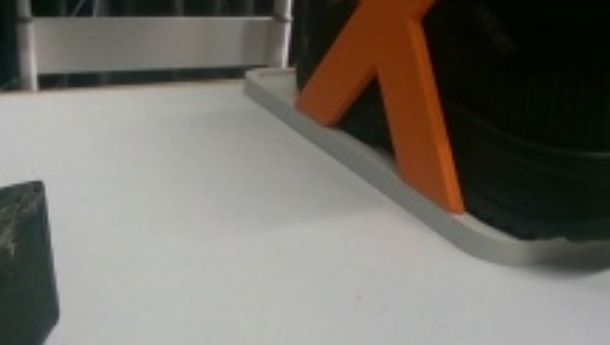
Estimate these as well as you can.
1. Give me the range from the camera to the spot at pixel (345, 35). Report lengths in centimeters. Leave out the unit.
32.5
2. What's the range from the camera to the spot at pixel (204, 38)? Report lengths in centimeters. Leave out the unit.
185.8
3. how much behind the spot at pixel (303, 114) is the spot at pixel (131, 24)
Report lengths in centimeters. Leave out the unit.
134.4
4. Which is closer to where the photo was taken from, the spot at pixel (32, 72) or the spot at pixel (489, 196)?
spot at pixel (489, 196)
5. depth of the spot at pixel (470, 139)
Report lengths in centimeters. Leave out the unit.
27.9
